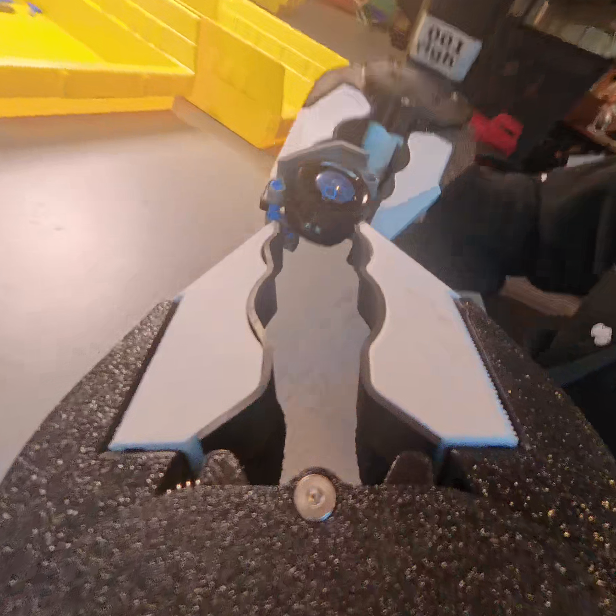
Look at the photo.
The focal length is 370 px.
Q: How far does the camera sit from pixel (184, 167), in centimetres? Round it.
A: 35 cm
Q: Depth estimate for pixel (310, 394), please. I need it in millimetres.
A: 237 mm
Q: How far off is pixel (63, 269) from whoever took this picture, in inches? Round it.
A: 9 in
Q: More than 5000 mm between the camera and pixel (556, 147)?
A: no
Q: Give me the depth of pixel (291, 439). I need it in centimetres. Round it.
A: 21 cm
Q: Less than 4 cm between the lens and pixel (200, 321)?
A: no
